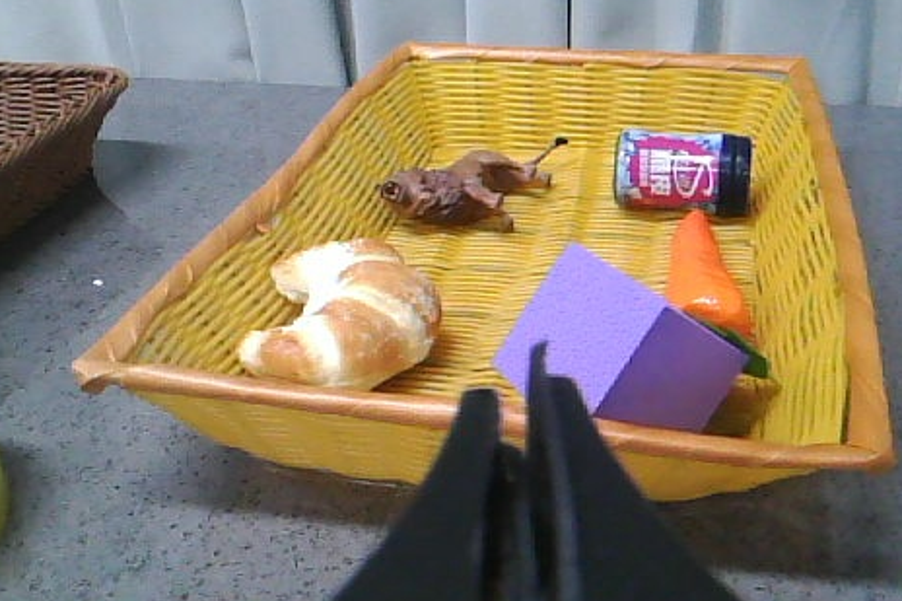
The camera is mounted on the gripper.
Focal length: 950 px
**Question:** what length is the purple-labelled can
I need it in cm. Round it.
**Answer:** close to 8 cm

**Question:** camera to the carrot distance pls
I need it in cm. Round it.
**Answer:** Roughly 44 cm from the viewpoint.

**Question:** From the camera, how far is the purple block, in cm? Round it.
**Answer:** 34 cm or so.

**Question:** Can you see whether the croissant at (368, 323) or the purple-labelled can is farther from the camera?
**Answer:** The purple-labelled can is further away.

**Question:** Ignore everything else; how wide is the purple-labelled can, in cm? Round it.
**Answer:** I'd say 4 cm.

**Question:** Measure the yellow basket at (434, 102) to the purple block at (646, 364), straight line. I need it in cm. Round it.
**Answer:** About 36 cm.

